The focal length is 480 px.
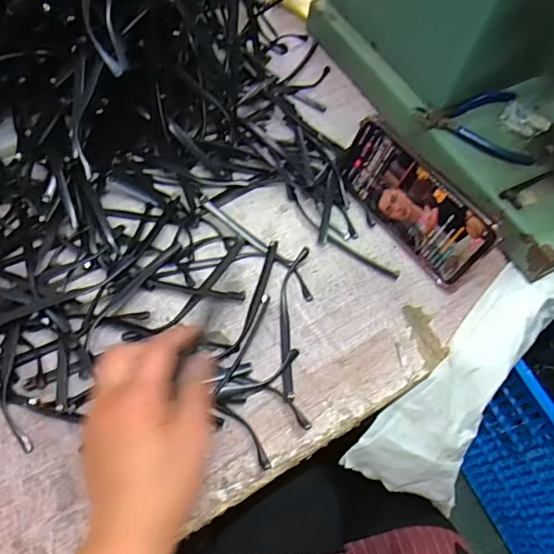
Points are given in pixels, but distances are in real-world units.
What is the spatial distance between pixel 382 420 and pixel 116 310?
247 mm

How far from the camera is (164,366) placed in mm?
277

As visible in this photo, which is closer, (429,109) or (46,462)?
(46,462)

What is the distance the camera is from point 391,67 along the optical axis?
53.6 cm

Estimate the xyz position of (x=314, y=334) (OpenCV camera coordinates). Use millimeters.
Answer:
(33, 50, 420)

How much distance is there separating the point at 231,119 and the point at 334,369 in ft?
0.897

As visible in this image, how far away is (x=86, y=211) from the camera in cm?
42.7

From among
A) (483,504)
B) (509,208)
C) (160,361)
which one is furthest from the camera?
(483,504)

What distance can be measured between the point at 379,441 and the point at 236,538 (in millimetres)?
163

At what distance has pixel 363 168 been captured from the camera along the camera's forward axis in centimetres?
47.2

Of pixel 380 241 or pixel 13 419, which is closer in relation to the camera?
pixel 13 419

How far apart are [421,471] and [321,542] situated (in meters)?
0.115

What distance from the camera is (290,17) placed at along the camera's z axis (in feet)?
2.093

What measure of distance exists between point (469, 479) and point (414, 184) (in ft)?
2.926

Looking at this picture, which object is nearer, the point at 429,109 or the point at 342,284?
the point at 342,284

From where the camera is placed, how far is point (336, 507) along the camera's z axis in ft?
1.537

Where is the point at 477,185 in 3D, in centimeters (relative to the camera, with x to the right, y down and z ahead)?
(19.5, -8.9, 46.9)

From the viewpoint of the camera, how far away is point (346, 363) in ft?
1.343

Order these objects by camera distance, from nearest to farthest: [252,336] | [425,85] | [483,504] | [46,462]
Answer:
[46,462] < [252,336] < [425,85] < [483,504]

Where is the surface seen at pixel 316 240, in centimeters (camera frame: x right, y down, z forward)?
(3.8, -3.5, 46.5)

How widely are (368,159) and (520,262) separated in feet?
0.581

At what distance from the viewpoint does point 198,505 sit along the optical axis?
343mm

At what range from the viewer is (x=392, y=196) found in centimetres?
45.6
